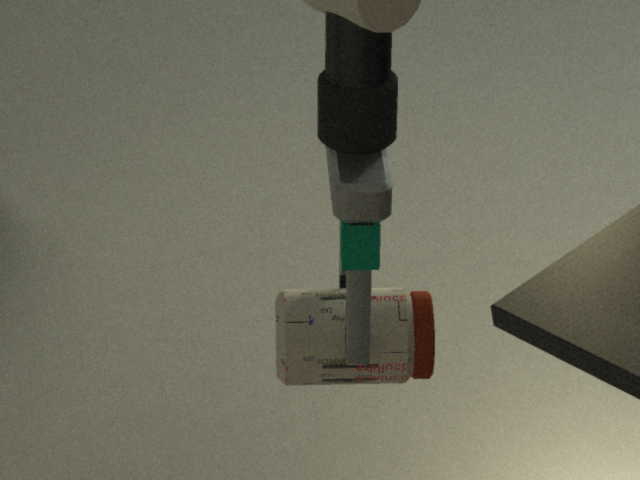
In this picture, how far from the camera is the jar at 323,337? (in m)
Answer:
1.29
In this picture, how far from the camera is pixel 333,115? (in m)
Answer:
1.21
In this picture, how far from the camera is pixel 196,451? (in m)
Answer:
2.90
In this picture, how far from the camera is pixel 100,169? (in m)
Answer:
3.75
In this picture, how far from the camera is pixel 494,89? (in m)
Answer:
3.71
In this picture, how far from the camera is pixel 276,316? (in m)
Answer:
1.30
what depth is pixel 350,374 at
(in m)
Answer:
1.30
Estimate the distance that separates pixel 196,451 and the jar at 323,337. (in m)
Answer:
1.65
